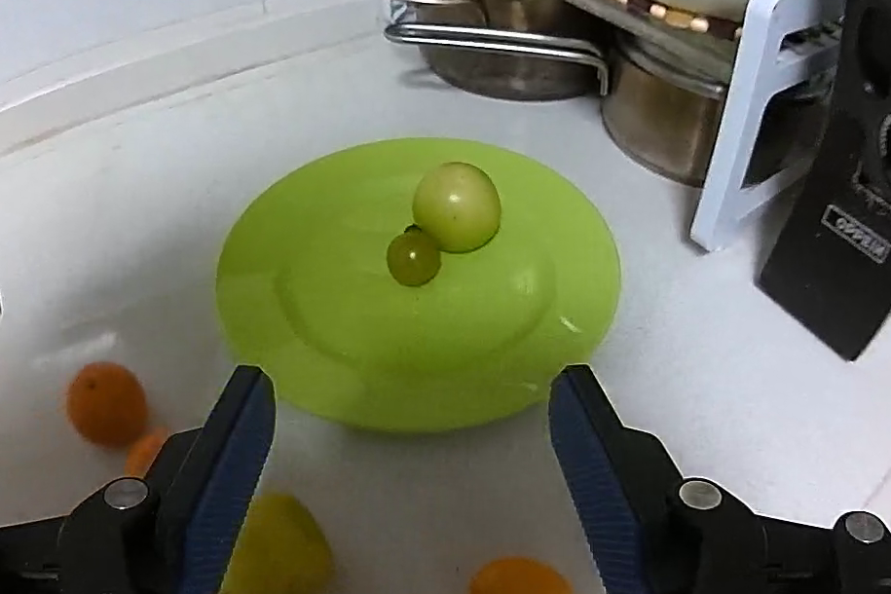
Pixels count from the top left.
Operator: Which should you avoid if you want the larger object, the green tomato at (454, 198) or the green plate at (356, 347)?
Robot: the green tomato
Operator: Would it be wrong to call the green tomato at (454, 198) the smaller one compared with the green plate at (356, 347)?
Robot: no
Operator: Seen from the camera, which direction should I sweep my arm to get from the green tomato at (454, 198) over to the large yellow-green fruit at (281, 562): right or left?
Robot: left
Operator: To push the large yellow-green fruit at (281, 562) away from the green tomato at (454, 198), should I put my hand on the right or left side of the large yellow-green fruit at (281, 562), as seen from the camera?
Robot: right
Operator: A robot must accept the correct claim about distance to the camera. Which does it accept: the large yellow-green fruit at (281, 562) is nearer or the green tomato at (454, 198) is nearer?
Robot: the large yellow-green fruit is nearer
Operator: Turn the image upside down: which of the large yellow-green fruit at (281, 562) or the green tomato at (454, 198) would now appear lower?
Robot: the green tomato
